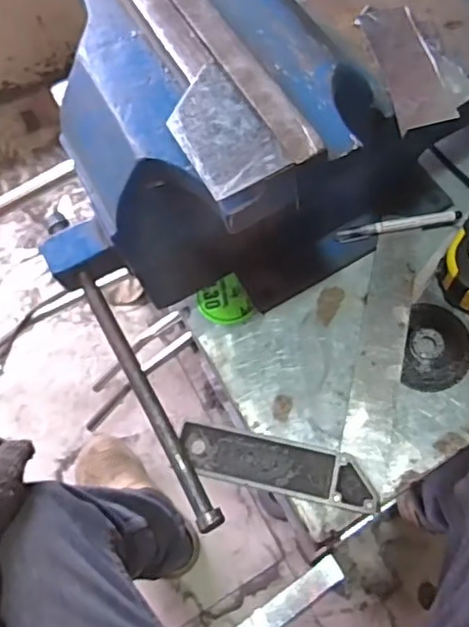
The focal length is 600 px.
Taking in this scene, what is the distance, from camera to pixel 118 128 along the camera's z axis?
0.415 meters

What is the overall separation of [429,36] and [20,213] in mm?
1052

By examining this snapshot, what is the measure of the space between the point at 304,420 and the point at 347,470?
60mm

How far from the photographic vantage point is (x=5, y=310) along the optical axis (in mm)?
1251

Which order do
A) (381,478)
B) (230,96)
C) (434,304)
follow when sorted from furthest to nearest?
1. (434,304)
2. (381,478)
3. (230,96)

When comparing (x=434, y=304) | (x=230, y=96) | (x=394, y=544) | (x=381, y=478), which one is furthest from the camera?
(x=394, y=544)

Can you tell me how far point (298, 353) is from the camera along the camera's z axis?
58.9 cm

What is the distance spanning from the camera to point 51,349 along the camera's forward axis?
1195mm

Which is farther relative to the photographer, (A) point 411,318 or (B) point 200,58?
(A) point 411,318

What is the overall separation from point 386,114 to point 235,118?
152mm

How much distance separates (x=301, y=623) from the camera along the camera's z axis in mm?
979

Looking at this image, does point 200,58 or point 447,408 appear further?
point 447,408

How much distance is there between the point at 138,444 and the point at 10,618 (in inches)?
23.06

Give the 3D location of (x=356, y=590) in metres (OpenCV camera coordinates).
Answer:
(0.197, 0.435, 0.985)

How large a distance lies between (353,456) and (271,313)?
0.520 ft

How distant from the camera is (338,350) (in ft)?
1.915

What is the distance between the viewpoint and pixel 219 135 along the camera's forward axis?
1.223ft

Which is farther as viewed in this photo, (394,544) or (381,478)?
(394,544)

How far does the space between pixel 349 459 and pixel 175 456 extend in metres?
0.154

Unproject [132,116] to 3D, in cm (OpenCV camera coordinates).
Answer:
(-6.9, -13.6, 41.2)

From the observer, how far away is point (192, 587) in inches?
40.06

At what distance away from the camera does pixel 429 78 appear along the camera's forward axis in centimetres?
46.8

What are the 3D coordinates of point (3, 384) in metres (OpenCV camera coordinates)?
(-0.427, 0.129, 1.186)
